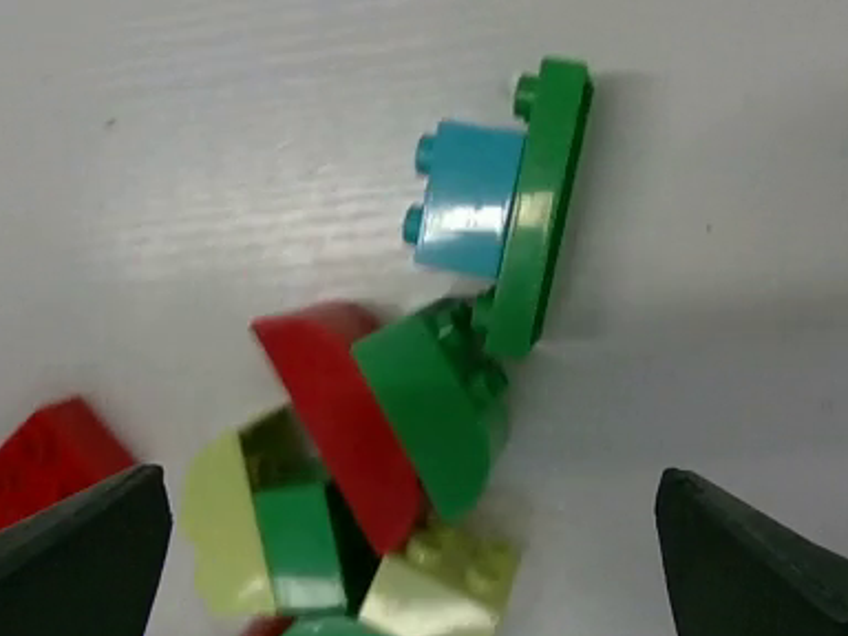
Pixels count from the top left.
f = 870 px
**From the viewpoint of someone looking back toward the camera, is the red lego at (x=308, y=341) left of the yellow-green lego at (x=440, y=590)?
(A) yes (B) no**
B

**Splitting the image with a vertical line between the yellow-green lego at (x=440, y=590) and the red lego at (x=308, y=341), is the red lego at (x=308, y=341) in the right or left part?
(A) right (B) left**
B

